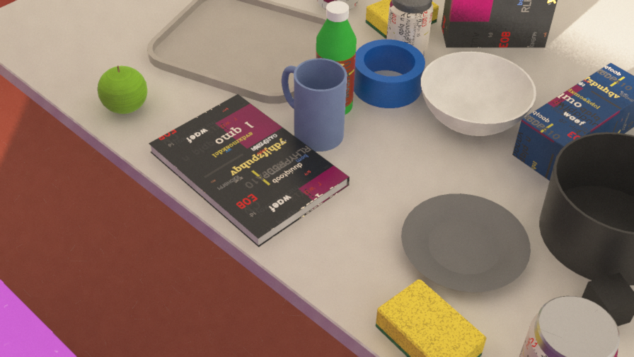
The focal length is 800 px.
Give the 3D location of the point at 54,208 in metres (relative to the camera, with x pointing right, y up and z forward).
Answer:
(-0.663, -0.076, 2.020)

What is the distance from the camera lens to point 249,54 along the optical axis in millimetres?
1257

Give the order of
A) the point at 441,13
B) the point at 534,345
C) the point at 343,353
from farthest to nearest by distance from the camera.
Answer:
the point at 343,353 > the point at 441,13 > the point at 534,345

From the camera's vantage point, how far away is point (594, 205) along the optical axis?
3.413 feet

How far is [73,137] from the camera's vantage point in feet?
7.23

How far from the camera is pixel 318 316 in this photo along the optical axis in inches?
36.62

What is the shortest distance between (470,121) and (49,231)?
125.8 cm

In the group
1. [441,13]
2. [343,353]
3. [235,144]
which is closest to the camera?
[235,144]

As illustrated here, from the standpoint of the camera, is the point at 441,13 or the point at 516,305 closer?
the point at 516,305

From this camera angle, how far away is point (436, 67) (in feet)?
3.83

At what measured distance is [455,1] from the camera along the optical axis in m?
1.22

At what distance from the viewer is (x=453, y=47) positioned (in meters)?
1.28

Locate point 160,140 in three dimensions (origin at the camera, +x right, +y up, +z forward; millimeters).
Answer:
(-214, 52, 1095)

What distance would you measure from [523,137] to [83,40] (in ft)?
2.31

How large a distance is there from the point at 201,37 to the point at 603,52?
644 millimetres

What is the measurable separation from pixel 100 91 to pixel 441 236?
51.5 centimetres

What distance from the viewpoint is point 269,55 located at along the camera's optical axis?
1257 millimetres

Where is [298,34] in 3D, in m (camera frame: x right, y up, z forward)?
(-0.029, 0.233, 1.298)

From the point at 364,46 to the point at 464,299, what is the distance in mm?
443

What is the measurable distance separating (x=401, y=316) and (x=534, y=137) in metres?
0.34

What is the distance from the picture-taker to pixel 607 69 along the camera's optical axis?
113.9 cm

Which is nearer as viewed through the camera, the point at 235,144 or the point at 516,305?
the point at 516,305
